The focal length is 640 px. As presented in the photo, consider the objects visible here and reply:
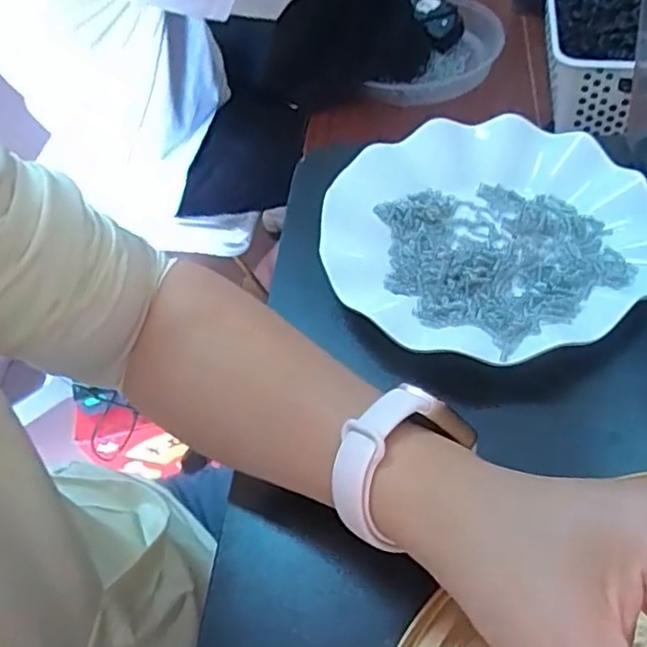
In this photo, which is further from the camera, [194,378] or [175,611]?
[175,611]

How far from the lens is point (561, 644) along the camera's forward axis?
15.0 centimetres

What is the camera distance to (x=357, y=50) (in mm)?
859

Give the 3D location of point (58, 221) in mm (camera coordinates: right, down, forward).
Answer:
(-99, -38, 264)

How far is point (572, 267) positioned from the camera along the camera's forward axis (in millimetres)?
343

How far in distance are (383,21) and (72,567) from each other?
0.75 m

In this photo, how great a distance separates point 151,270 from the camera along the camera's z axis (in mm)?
317

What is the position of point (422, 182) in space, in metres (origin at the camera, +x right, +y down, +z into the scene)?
(0.063, -0.088, 0.405)

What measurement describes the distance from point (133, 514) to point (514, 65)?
2.912ft

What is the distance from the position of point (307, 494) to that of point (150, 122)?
84.2cm

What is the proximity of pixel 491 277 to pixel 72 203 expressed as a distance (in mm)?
205

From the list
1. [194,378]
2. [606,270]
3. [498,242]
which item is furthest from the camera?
[498,242]

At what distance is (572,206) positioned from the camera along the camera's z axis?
37.4 centimetres

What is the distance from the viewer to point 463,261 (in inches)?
13.87

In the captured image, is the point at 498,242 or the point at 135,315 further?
the point at 498,242

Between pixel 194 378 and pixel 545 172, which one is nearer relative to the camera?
pixel 194 378

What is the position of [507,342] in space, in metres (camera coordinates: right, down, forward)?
(0.091, 0.009, 0.307)

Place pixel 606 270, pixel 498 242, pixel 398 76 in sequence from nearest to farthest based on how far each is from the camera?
pixel 606 270, pixel 498 242, pixel 398 76

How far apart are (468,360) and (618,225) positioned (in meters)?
0.13

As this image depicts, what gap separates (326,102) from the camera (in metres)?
0.91

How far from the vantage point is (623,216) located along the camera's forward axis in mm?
351

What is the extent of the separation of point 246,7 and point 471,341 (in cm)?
97.4

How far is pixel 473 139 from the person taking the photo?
1.369ft
